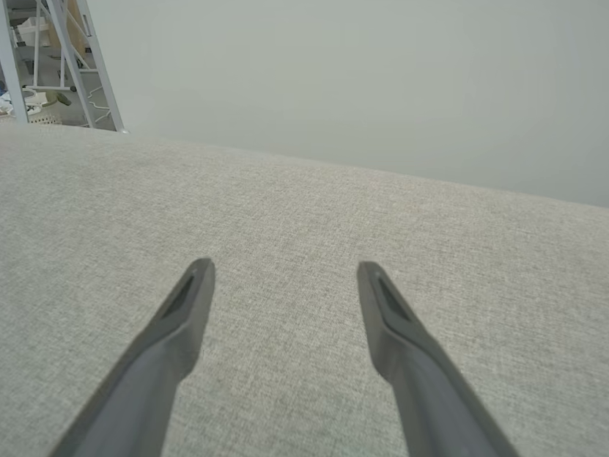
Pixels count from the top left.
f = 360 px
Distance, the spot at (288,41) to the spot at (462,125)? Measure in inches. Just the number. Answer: 10.0
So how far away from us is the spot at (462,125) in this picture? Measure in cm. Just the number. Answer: 46.7
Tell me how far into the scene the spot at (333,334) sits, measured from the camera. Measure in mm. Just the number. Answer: 160
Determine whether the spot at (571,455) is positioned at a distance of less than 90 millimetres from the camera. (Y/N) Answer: N.
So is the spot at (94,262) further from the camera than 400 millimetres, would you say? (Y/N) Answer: N.
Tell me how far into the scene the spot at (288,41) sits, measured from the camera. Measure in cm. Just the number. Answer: 49.7
